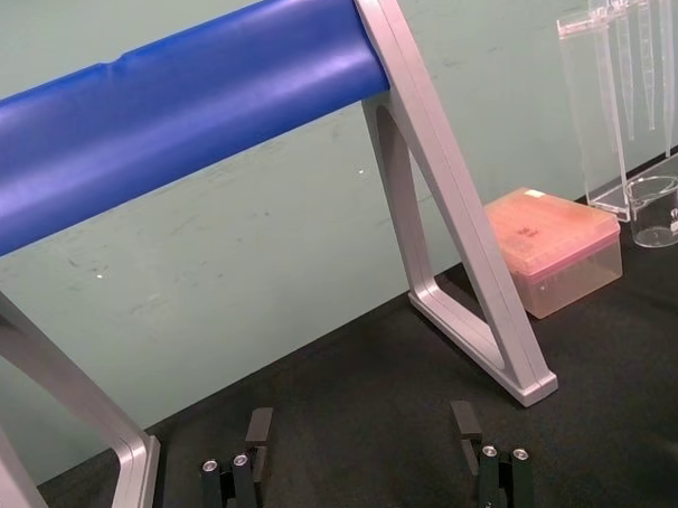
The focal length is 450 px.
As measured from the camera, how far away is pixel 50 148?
213 mm

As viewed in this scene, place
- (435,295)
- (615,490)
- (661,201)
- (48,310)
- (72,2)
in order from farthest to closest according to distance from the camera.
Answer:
(48,310), (72,2), (435,295), (661,201), (615,490)

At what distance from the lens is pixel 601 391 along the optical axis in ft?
0.827

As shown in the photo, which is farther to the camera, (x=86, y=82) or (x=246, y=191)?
(x=246, y=191)

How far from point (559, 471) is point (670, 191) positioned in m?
0.209

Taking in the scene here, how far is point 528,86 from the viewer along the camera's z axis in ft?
2.296

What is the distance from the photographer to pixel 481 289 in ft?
0.801

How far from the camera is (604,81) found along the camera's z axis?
28.5cm

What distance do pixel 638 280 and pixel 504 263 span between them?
0.133 meters

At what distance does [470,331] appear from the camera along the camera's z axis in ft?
1.067

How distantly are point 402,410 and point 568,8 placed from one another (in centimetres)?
68.2

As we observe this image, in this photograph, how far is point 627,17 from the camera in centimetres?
26.4

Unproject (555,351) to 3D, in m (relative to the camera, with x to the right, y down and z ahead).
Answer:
(0.142, 0.065, 0.288)

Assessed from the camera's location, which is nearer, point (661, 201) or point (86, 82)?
point (86, 82)

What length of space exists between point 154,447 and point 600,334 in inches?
13.73

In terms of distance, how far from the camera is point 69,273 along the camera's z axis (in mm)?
605

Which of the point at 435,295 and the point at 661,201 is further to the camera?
the point at 435,295

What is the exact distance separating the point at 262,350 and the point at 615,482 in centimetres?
56.8

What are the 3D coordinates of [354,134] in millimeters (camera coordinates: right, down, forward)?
(22, -170, 633)

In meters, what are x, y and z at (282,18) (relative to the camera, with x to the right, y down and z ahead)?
(-0.028, -0.118, 0.221)

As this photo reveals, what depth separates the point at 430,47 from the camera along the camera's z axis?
2.048ft

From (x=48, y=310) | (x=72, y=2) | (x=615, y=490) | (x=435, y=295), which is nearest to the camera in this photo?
(x=615, y=490)

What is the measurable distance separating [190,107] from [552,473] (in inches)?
10.25
